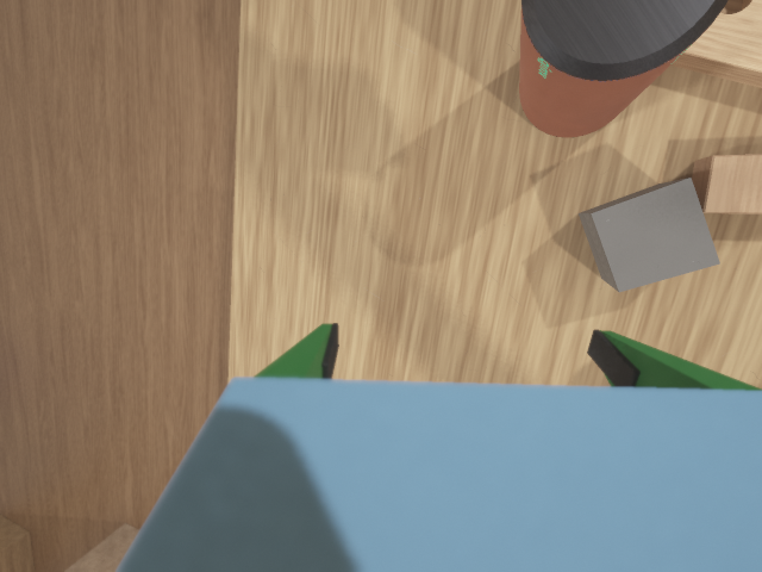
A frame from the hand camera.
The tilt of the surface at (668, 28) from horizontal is 0 deg.
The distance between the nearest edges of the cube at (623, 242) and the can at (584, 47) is 1.8 inches.
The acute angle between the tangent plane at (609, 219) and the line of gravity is 90 deg.
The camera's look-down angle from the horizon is 68 deg.
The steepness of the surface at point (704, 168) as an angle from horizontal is 90 deg.
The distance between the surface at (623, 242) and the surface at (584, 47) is 4.4 inches.
